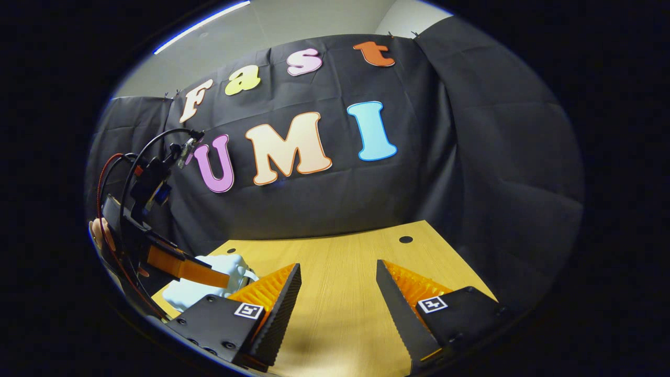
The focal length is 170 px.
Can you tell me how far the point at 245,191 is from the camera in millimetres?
767

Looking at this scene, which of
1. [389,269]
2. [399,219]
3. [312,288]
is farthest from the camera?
[399,219]

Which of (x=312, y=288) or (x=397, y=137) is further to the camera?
(x=397, y=137)

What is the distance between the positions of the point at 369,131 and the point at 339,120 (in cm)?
14.8

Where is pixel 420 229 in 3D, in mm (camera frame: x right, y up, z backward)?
(387, -186, -701)

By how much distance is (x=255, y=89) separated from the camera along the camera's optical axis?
0.68m

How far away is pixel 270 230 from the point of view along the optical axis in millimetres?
816

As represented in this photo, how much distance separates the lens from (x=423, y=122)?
0.69m

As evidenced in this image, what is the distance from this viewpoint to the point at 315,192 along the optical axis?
0.76m

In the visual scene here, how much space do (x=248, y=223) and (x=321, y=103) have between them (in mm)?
786

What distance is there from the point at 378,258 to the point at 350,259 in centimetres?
10.3

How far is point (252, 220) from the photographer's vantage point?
80.6cm

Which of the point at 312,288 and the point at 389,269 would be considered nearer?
the point at 389,269

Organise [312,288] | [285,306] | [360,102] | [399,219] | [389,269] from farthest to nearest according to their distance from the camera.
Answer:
[399,219]
[360,102]
[312,288]
[389,269]
[285,306]

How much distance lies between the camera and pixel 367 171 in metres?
0.74

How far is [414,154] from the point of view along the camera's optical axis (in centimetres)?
71.8

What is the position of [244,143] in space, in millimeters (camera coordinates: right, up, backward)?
(-459, 286, -723)

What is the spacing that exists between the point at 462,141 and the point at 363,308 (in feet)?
3.05

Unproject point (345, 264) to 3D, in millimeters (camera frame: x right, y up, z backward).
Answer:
(32, -292, -575)

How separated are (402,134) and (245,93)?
2.877ft

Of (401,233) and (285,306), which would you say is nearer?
(285,306)

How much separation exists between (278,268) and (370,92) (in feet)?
3.26

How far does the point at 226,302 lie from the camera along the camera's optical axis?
2.48 inches
